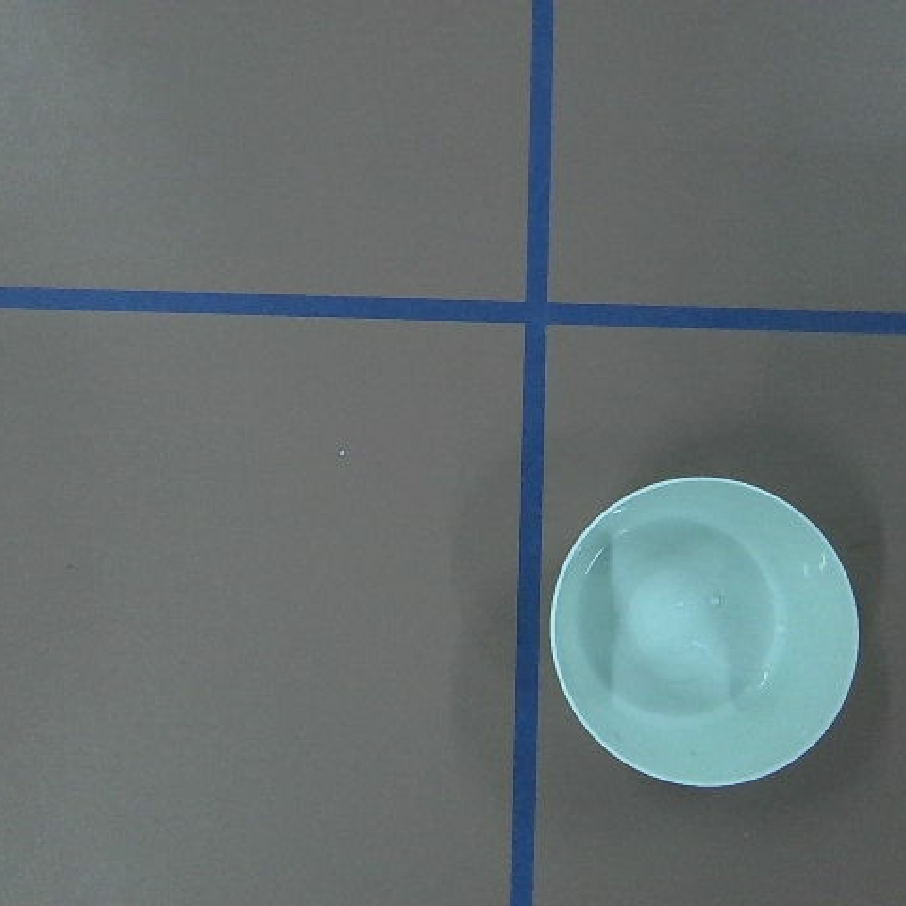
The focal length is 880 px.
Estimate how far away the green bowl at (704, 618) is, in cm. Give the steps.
Actual size ≈ 12.3 cm
Edge pixels: (704, 478), (704, 786)
Apparent size = 786 - 478 = 308 px
Distance from the camera = focal length · actual size / apparent size = 880 · 12.3 / 308 = 35.1 cm
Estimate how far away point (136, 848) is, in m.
0.390
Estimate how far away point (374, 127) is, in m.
0.408
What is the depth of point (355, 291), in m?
0.403
